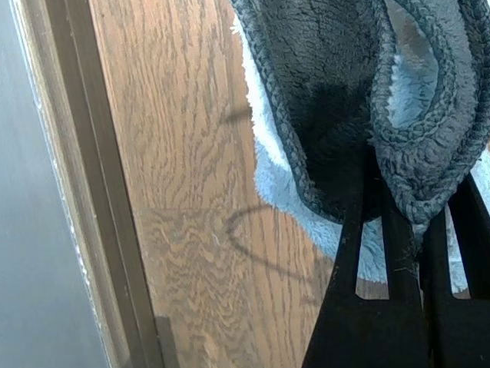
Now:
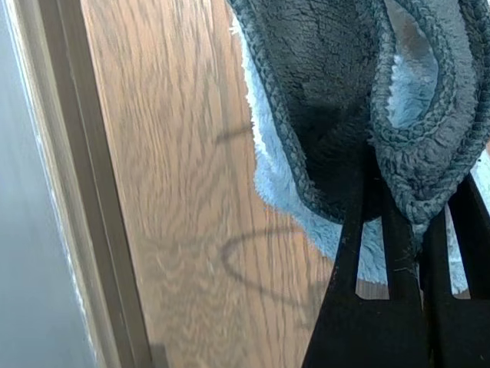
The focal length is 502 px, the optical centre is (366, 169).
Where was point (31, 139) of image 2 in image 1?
[31, 106]
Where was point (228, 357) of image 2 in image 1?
[234, 331]
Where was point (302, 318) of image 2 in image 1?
[308, 294]
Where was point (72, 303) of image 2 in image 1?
[76, 275]
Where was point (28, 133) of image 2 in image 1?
[27, 99]
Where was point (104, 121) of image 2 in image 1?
[107, 89]
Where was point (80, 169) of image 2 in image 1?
[82, 138]
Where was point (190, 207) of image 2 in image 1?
[195, 178]
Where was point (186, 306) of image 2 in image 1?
[191, 280]
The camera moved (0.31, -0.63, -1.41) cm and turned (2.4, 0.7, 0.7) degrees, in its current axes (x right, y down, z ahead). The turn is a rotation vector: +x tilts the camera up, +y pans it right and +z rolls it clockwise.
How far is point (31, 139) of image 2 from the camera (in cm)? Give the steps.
Same point in image 1: (31, 106)
Lens distortion: small
Corrected for the turn = (31, 106) rotated by (-2.4, -0.7, -0.7) degrees = (23, 131)
Disparity in x = 23 − 31 = -8 px, too small to triangulate
Estimated depth ≈ 41.1 cm
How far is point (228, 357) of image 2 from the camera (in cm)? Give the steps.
Same point in image 1: (234, 331)
Lens distortion: small
Corrected for the turn = (234, 331) rotated by (-2.4, -0.7, -0.7) degrees = (228, 357)
Disparity in x = 228 − 228 = 0 px, too small to triangulate
Estimated depth ≈ 60.4 cm
